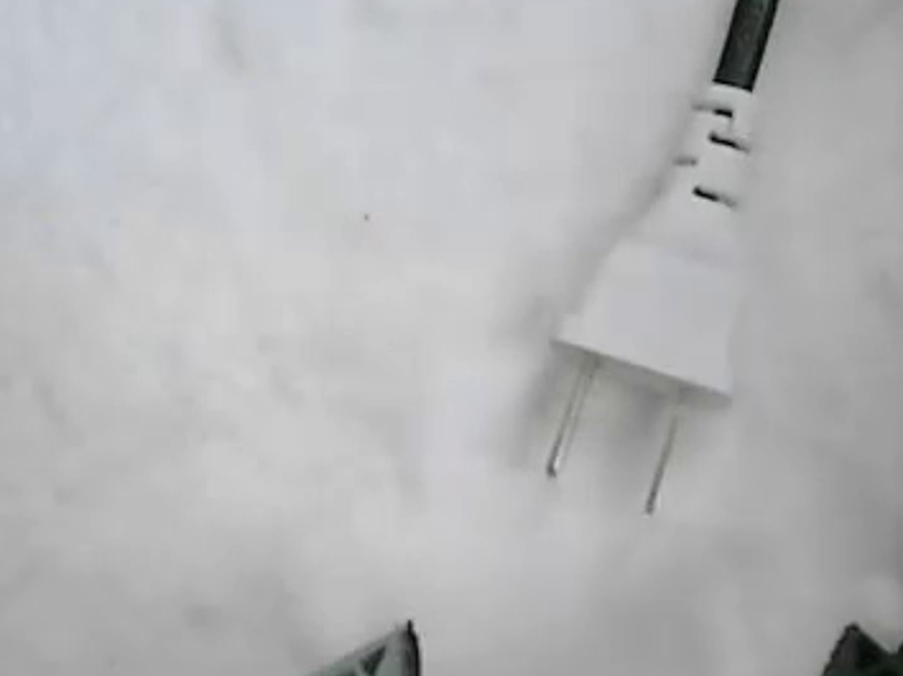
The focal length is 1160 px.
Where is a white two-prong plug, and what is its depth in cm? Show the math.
Position in the image: (654, 317)
Edge pixels: (589, 290), (739, 303)
Apparent size = √((739 − 589)² + (303 − 290)²) = 151 px
True size ≈ 1.7 cm
Distance from the camera = focal length × true size / apparent size = 1160 × 1.7 / 151 = 13.1 cm
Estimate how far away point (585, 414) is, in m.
0.138
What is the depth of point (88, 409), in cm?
15.0
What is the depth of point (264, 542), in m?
0.146
